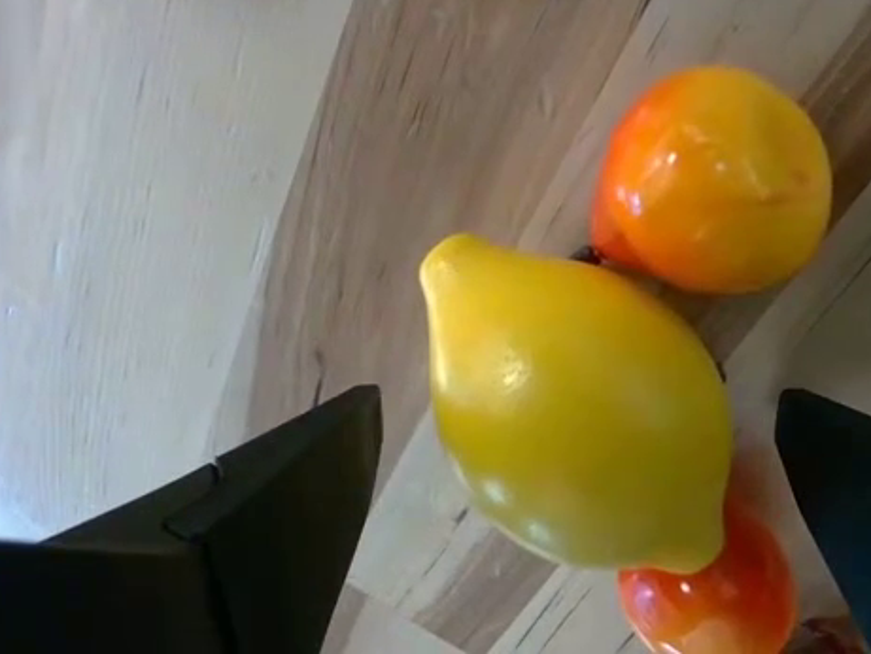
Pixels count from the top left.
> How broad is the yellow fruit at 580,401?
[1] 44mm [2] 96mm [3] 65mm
1
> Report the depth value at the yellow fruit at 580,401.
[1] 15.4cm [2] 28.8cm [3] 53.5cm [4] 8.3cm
4
